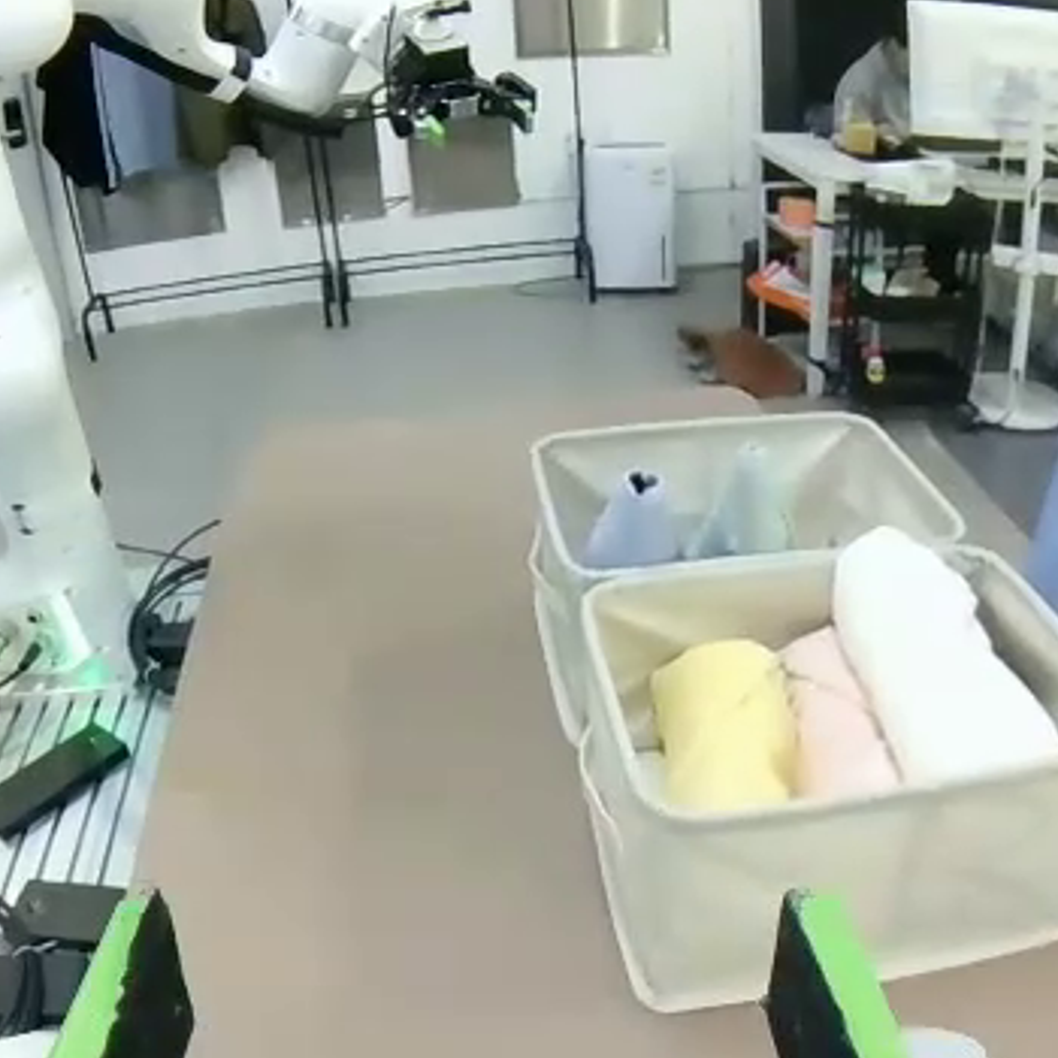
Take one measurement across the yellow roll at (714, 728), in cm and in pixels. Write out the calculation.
Real span ≈ 8.1 cm
Edges: (662, 737), (790, 716)
Span in the image = √((790 − 662)² + (737 − 716)²) = 130 px
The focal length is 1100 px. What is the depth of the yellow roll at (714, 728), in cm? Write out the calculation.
Distance from the camera = focal length × real span ÷ span in the image = 1100 × 8.1 ÷ 130 = 68.5 cm
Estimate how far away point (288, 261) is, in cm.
458.8
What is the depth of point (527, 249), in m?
4.616
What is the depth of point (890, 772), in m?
0.589
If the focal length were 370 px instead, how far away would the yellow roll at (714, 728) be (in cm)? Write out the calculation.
Distance from the camera = focal length × real span ÷ span in the image = 370 × 8.1 ÷ 130 = 23.1 cm
